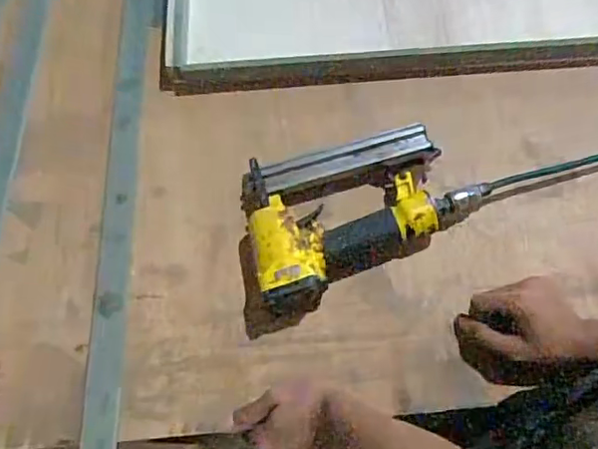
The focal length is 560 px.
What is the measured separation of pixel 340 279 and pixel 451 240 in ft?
0.430

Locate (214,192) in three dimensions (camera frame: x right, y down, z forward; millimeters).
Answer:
(-96, -38, 661)

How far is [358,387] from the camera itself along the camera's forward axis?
566 mm

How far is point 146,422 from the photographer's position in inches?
22.37

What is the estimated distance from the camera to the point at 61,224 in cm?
66.0

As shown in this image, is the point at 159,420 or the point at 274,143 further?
the point at 274,143

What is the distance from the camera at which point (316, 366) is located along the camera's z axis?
57.5 cm

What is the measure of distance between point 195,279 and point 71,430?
0.184 m

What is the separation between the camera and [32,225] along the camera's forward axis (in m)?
0.658

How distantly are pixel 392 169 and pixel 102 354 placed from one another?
14.05 inches

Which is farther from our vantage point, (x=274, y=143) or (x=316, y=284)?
(x=274, y=143)

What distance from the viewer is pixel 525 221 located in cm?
61.2

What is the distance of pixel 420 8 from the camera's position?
3.304 ft

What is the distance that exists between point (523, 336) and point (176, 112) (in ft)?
1.494

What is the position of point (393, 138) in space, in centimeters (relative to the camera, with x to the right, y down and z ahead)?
(10.7, -9.8, 62.2)

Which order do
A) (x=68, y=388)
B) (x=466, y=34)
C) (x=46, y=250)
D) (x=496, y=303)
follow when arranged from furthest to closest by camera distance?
(x=466, y=34) → (x=46, y=250) → (x=68, y=388) → (x=496, y=303)

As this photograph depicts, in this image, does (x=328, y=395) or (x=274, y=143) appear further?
(x=274, y=143)

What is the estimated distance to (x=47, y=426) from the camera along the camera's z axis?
57.8 cm

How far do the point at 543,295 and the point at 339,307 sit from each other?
0.681ft

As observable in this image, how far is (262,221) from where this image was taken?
58.6cm

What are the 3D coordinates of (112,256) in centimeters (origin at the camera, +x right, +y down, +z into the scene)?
(-19.9, 3.4, 62.8)

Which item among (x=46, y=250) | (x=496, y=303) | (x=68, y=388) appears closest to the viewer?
(x=496, y=303)

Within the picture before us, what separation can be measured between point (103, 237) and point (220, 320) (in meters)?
0.159
